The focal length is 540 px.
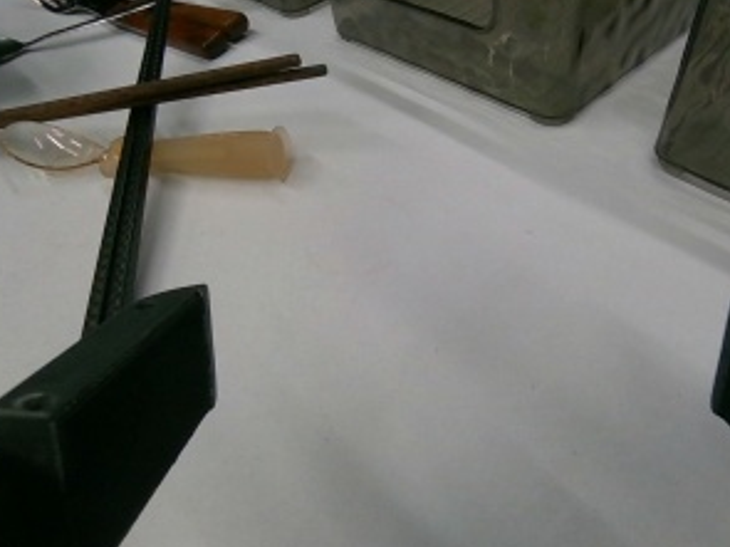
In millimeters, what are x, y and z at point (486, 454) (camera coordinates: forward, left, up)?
(136, -31, -46)

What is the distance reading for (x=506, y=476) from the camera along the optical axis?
131 millimetres

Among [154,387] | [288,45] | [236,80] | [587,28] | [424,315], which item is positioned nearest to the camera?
[154,387]

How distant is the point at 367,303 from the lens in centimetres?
17.3

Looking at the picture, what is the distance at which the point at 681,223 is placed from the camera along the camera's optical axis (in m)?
0.17

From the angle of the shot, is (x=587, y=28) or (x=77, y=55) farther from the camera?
(x=77, y=55)

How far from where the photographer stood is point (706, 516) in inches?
4.60

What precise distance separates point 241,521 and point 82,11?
36.9cm

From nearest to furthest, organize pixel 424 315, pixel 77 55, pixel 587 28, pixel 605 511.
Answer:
pixel 605 511 < pixel 424 315 < pixel 587 28 < pixel 77 55

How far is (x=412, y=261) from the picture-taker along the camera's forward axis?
18.1 centimetres

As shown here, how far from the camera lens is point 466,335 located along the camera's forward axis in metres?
0.16

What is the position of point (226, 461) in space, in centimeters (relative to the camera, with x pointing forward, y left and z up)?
(14.8, 3.7, -5.0)

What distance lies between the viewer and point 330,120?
0.24 meters

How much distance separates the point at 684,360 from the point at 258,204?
6.16 inches

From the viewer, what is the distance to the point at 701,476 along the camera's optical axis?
12.2 cm

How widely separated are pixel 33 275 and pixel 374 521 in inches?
6.21

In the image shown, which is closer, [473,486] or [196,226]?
[473,486]

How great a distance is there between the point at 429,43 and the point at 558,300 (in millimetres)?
142

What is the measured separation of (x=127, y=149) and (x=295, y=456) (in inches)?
5.79

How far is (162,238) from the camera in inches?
8.25

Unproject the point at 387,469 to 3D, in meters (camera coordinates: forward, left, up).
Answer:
(0.138, -0.006, -0.050)

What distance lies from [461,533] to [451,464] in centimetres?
1.6

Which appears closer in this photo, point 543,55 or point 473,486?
point 473,486
